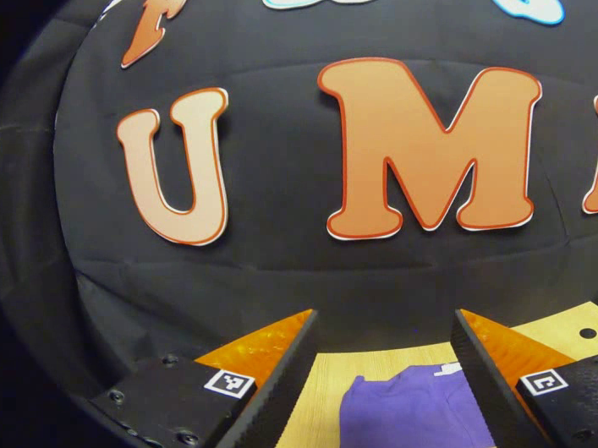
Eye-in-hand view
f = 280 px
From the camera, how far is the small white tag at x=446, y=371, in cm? 47.1
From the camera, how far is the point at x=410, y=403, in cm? 40.8
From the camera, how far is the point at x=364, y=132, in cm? 36.6
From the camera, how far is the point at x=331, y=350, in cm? 62.2
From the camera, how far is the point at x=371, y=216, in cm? 41.7
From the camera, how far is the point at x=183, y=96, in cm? 40.9
